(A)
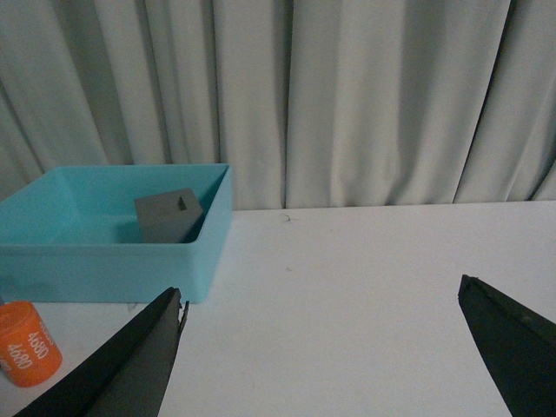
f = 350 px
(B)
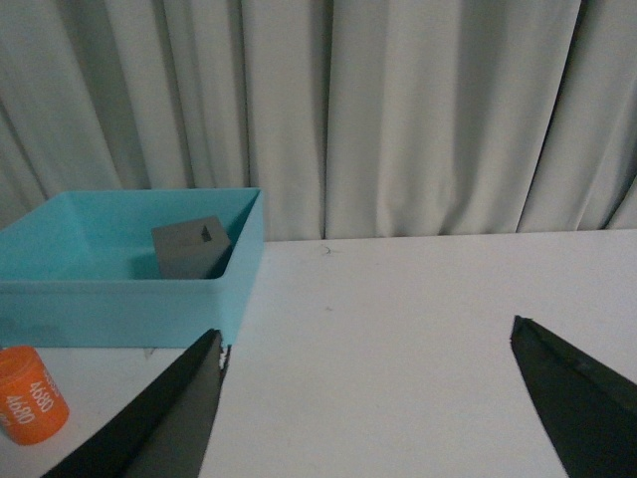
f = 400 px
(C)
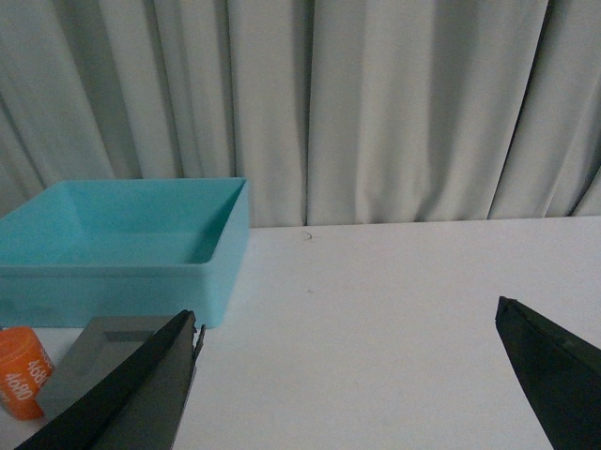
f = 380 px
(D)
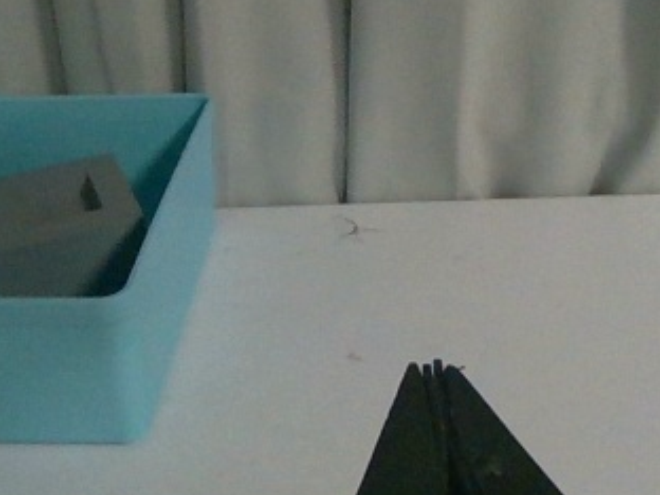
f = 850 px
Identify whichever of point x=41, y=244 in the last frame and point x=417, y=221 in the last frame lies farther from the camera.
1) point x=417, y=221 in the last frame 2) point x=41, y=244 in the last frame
1

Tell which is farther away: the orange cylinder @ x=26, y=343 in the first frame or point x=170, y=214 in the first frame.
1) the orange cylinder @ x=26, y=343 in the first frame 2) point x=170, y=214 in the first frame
2

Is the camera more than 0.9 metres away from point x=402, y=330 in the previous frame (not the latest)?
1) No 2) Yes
1

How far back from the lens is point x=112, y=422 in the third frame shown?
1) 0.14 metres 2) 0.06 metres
2

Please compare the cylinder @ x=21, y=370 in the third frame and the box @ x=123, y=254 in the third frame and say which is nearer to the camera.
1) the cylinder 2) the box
1

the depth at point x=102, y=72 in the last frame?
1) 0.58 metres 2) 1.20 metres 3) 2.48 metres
1

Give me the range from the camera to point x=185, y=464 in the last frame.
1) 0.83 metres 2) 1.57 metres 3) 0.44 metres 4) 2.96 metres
3

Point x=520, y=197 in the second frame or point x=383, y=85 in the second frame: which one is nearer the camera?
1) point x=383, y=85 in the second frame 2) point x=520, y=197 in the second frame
1

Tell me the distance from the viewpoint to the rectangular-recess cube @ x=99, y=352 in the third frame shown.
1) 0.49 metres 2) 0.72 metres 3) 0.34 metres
3

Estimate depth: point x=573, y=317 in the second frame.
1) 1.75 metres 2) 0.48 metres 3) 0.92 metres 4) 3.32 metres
2

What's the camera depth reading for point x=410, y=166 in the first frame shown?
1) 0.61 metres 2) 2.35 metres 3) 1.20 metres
1

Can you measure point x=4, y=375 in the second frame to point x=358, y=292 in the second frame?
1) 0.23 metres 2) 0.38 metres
2

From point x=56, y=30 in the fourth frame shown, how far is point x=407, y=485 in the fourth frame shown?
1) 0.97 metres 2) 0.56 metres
2

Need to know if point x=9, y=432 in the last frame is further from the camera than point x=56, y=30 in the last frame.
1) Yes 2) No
2

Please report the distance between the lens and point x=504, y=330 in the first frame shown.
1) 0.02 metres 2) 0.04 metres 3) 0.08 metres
3

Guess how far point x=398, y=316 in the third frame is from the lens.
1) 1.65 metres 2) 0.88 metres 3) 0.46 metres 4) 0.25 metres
3

